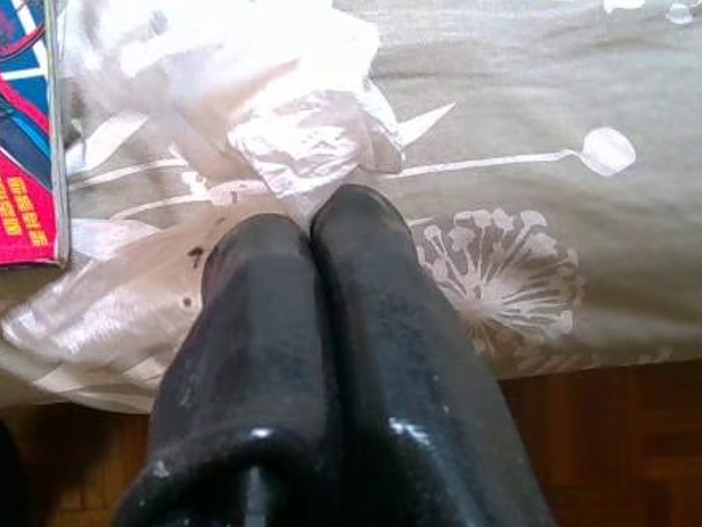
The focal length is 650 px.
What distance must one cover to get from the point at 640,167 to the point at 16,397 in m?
0.27

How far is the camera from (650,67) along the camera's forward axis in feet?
0.87

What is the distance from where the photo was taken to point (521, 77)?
25.9 centimetres

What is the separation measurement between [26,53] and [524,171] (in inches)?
7.68

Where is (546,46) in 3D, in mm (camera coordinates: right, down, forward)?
(75, -84, 261)

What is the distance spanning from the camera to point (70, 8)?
9.34 inches

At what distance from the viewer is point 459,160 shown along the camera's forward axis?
0.834 feet

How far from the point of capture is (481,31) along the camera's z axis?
25.7 cm

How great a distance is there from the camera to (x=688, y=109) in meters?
0.27

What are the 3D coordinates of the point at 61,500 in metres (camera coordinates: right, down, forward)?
(-0.321, 0.263, 0.665)

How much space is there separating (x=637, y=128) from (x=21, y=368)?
0.876ft

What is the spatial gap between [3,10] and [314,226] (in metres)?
0.18

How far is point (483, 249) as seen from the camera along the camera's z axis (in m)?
0.25

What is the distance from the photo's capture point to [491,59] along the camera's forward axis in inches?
10.14

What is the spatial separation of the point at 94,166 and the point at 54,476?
561mm

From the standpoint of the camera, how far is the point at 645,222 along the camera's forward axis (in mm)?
267

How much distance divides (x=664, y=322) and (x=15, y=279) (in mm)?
266

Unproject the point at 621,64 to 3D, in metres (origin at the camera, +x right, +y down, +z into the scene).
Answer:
(0.105, -0.078, 0.264)
